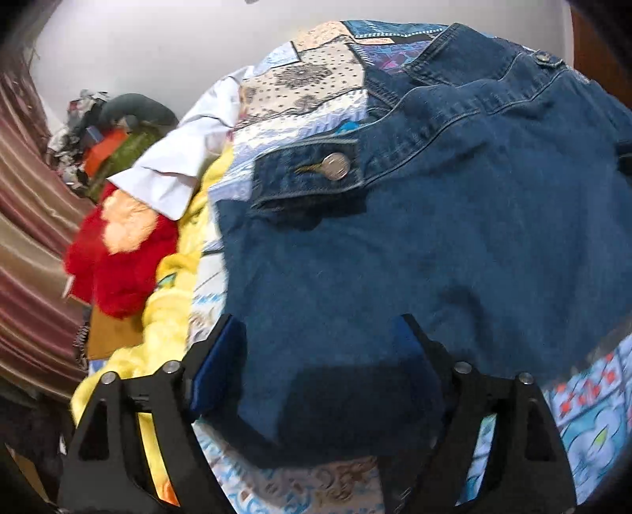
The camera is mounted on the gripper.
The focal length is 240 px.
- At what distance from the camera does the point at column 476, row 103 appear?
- 13.2 centimeters
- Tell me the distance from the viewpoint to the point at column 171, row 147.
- 37.1 centimeters
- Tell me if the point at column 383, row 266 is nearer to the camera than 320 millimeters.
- yes
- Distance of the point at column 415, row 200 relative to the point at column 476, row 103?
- 10.4 centimeters
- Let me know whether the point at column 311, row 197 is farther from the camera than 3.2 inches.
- yes
